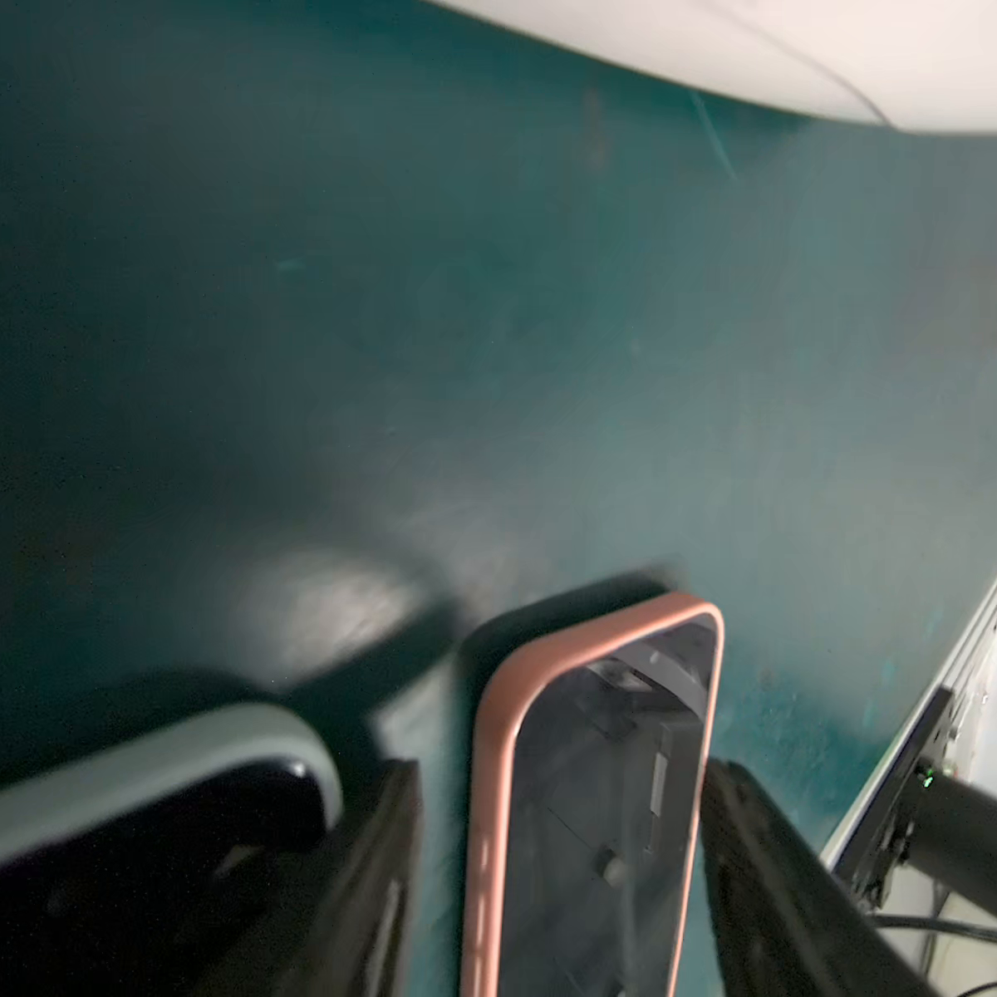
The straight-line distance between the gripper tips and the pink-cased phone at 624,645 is 3.4 cm.
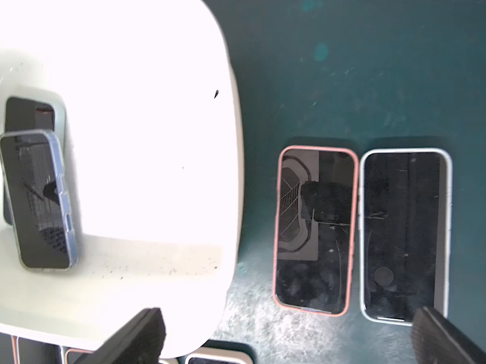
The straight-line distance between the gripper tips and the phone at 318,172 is 17.5 cm.
